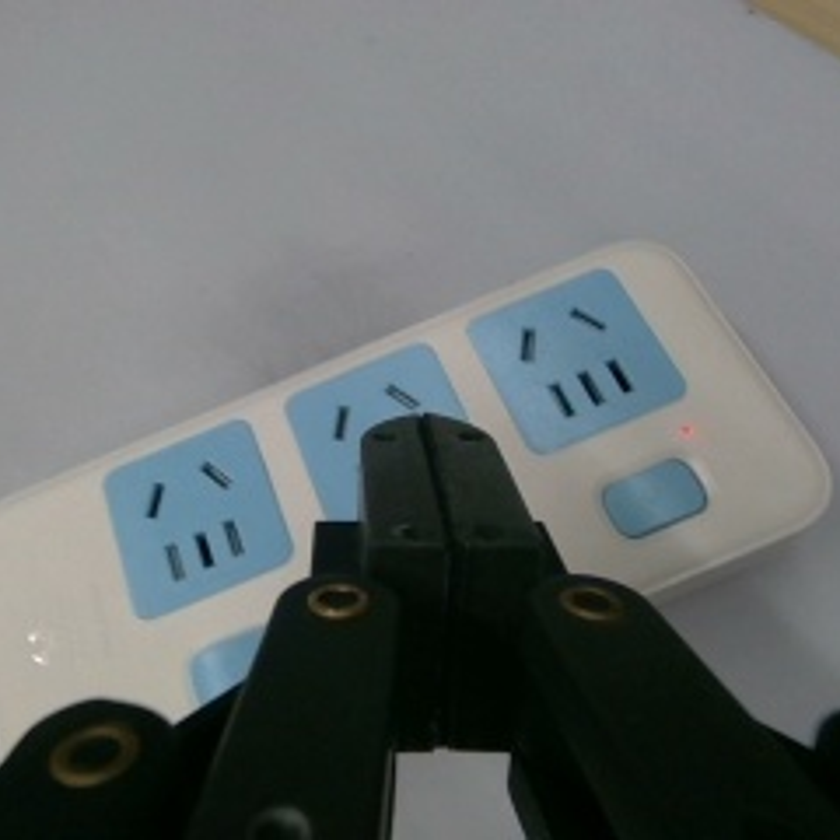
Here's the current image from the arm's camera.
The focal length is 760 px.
After rotating the image 180 degrees, is the strip at pixel (215, 526) on the left or right of the end switch at pixel (656, 491)? Answer: right
Is it wrong to say that the end switch at pixel (656, 491) sits left of the strip at pixel (215, 526) from the camera's point of view? Answer: yes
